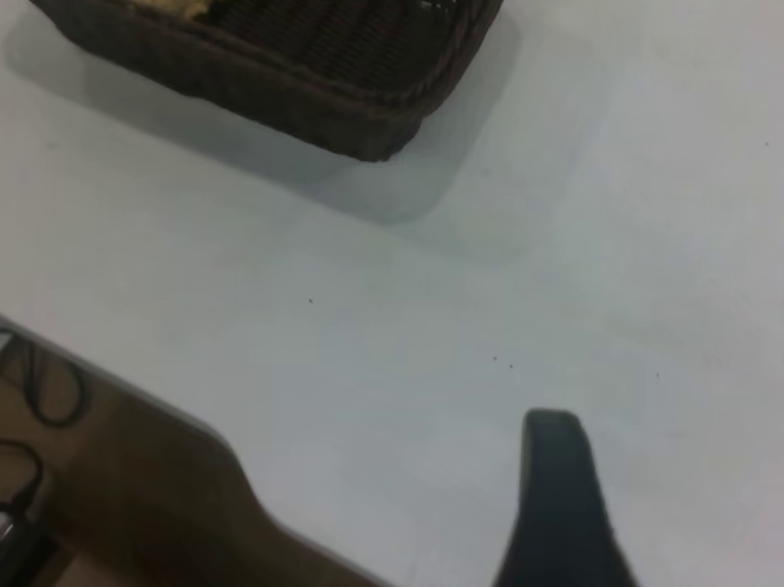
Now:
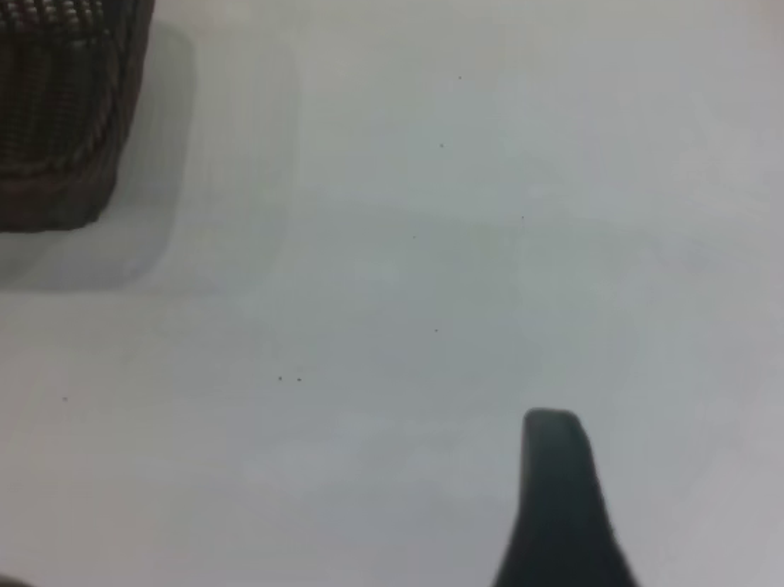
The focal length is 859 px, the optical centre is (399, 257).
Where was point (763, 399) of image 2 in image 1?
out of view
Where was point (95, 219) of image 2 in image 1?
[386, 160]
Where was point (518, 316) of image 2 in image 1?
[751, 391]
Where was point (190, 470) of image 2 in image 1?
[393, 404]
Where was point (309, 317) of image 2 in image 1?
[543, 313]
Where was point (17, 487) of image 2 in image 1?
[251, 359]
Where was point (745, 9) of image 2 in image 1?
out of view
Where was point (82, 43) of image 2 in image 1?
[428, 4]
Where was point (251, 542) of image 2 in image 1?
[424, 490]
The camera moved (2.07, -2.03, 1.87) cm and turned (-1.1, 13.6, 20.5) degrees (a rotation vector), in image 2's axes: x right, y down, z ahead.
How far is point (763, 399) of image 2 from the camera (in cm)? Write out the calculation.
Same point in image 1: out of view, so can't triangulate
Depth by eye ≈ 46.1 cm
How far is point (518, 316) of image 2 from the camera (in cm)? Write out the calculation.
Same point in image 1: (751, 391)
Lens distortion: small
Corrected for the turn = (751, 391) rotated by (1.1, -13.6, -20.5) degrees = (553, 278)
Shift in y = 278 − 316 = -38 px
Pixels from centre = 278 − 257 = 21 px
Depth = (focal length × move down − pixels from centre × move ahead) / shift = (859 × (-2.03) − 21 × 1.87) / (-38) = (-1743.77 − 39.27) / (-38) = -1783.04 / (-38) = 46.9 cm
